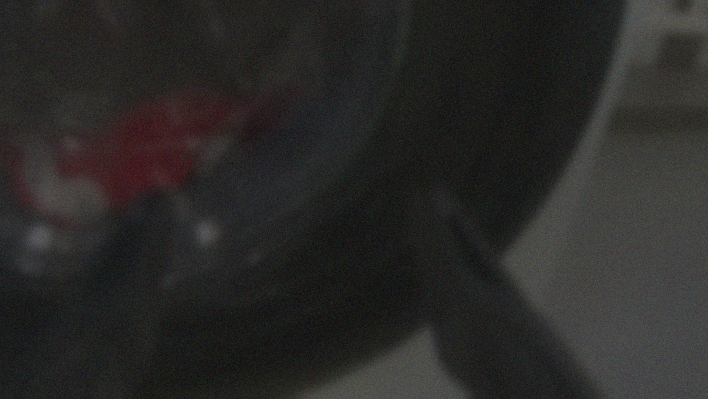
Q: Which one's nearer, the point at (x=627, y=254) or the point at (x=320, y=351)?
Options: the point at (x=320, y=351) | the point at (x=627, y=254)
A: the point at (x=320, y=351)
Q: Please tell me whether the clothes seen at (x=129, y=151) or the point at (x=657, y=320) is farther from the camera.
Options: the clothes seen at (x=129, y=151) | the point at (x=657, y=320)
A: the point at (x=657, y=320)
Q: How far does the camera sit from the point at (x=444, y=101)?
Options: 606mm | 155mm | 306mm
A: 306mm
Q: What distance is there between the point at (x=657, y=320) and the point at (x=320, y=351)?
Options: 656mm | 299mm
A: 656mm
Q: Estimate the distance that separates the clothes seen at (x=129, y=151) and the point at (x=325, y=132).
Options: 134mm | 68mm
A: 134mm
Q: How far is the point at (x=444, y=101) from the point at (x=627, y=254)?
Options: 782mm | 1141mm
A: 782mm
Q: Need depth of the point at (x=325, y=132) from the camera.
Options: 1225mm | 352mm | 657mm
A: 352mm
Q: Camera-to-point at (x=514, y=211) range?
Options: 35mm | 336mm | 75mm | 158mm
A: 336mm
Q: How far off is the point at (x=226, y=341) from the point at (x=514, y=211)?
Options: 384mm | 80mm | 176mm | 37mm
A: 176mm
